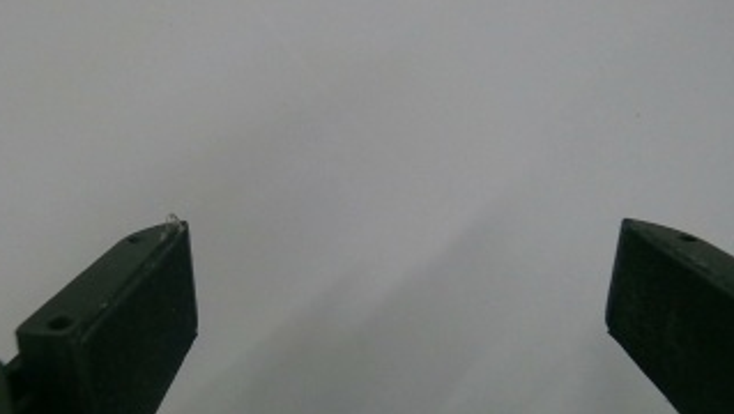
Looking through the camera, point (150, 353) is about 8cm away.
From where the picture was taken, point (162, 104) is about 18cm away.
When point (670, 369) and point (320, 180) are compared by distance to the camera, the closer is point (670, 369).
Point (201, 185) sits 16cm from the camera.
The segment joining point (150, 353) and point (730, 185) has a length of 16cm.
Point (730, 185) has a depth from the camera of 15cm.
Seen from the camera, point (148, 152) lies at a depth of 17cm.
